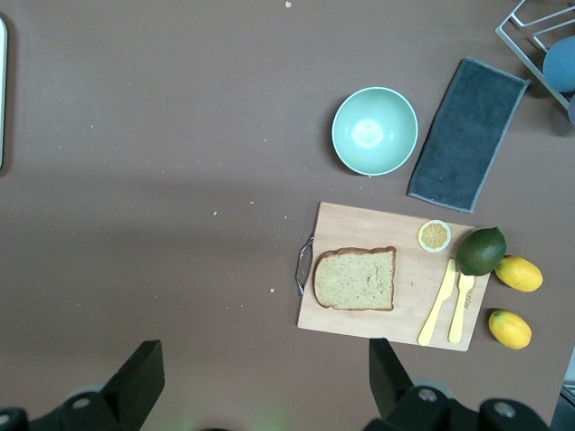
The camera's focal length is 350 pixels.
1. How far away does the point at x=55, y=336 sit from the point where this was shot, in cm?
I'd estimate 64.5cm.
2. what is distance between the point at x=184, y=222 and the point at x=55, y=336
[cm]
Looks like 33.1cm.
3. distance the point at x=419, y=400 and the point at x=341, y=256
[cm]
Best guess: 50.0cm.
